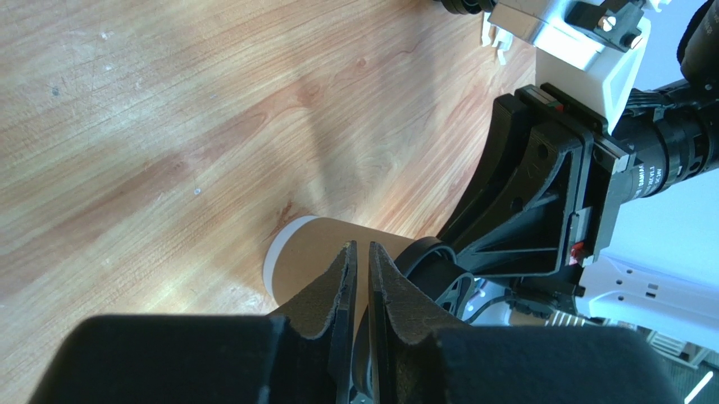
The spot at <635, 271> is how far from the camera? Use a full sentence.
Looking through the camera, the spot at <635, 271> is about 41.4 centimetres away.
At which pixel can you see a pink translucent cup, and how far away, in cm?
There isn't a pink translucent cup in this view.
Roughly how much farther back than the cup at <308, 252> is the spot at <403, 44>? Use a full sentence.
The spot at <403, 44> is more remote from the camera than the cup at <308, 252> by 6.7 centimetres.
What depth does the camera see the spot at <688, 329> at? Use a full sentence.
The distance between the lens and the spot at <688, 329> is 36.8 centimetres.
